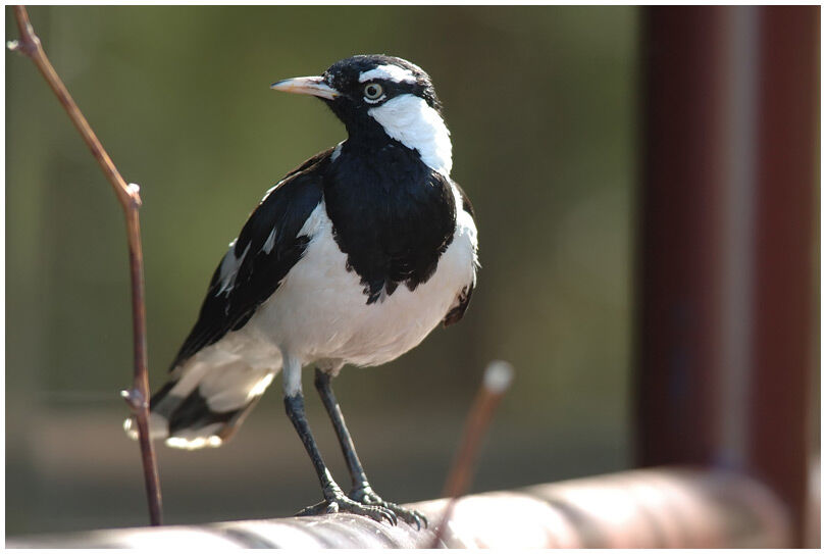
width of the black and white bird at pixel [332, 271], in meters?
Roughly 0.089 m
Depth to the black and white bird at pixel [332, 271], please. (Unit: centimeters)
Roughly 68.5 cm
